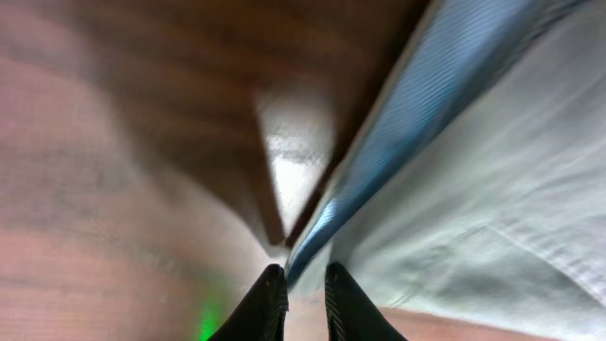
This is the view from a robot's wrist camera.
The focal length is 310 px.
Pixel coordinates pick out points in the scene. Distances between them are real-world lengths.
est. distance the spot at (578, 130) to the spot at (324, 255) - 7.8cm.
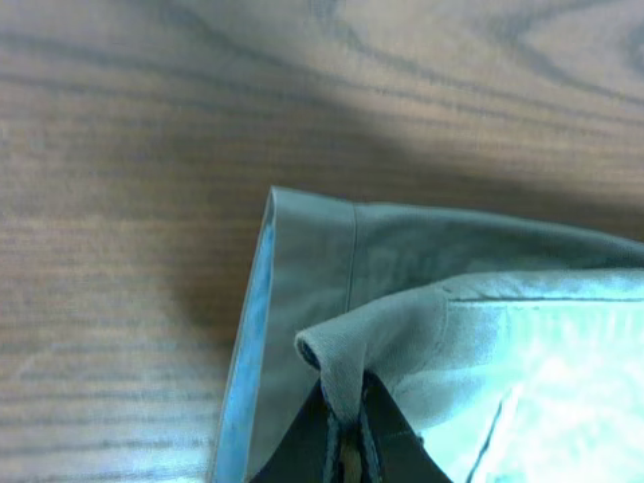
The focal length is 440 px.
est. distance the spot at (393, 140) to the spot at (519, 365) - 13.0cm.
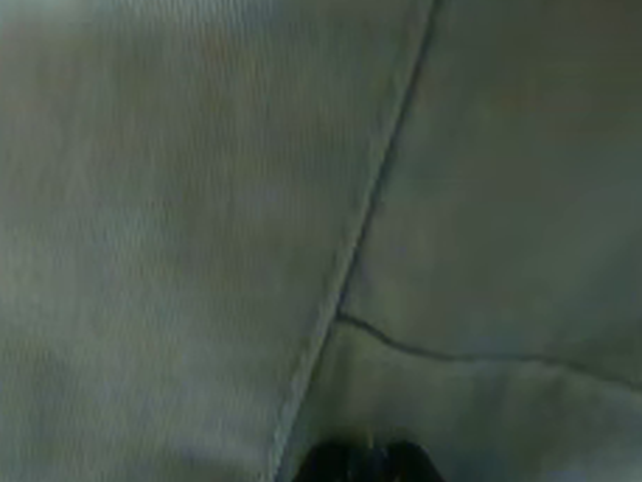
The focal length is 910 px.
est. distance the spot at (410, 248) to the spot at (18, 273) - 4.0cm.
